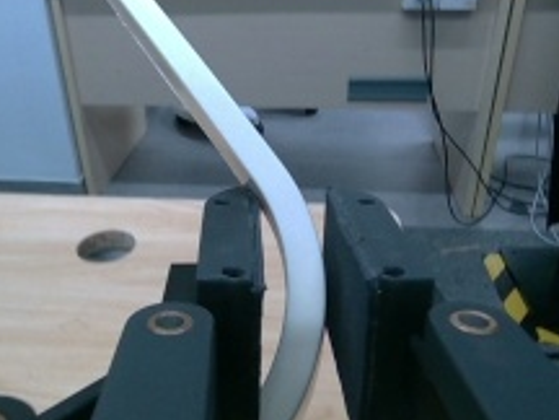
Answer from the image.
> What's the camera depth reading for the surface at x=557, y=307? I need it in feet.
Maybe 4.3ft.
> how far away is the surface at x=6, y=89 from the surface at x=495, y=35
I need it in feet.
Around 4.3ft, point to point.
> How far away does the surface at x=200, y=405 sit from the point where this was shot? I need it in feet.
About 0.2ft from the camera.
